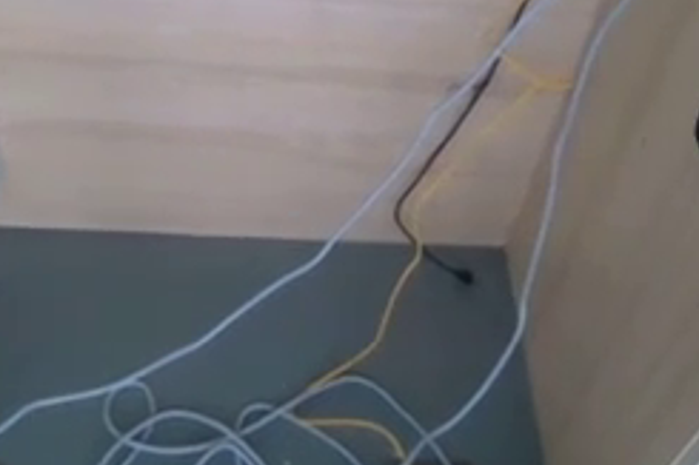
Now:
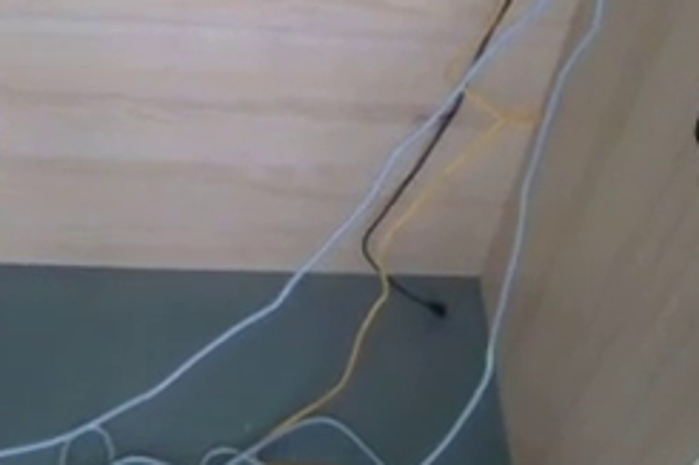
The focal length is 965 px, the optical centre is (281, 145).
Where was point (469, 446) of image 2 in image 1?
[497, 404]
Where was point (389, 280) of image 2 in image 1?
[420, 248]
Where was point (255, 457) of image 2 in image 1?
[290, 413]
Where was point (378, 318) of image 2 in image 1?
[408, 284]
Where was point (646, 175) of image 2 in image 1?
[679, 133]
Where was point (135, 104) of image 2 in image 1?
[181, 69]
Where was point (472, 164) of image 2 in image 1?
[503, 132]
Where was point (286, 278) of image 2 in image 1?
[319, 245]
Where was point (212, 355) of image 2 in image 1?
[248, 316]
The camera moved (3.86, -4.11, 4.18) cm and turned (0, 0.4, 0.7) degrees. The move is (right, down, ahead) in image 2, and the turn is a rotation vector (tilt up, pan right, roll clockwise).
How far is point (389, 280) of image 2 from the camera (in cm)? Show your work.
In image 1: (420, 248)
Lens distortion: small
With the camera's turn undone = (420, 248) rotated by (0, -0.4, -0.7) degrees = (414, 246)
Disparity in y = 246 - 280 = -34 px
Pixels from centre = 246 - 145 = 101 px
Depth = (focal length * move down - pixels from centre * move ahead) / disparity = (965 * (-4.11) - 101 * 4.18) / (-34) = (-3966.15 - 422.18) / (-34) = -4388.33 / (-34) = 129.1 cm
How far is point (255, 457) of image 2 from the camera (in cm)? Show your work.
In image 1: (290, 413)
Lens distortion: small
With the camera's turn undone = (290, 413) rotated by (0, -0.4, -0.7) degrees = (287, 413)
Disparity in y = 413 - 457 = -44 px
Pixels from centre = 413 - 145 = 268 px
Depth = (focal length * move down - pixels from centre * move ahead) / disparity = (965 * (-4.11) - 268 * 4.18) / (-44) = (-3966.15 - 1120.24) / (-44) = -5086.39 / (-44) = 115.6 cm
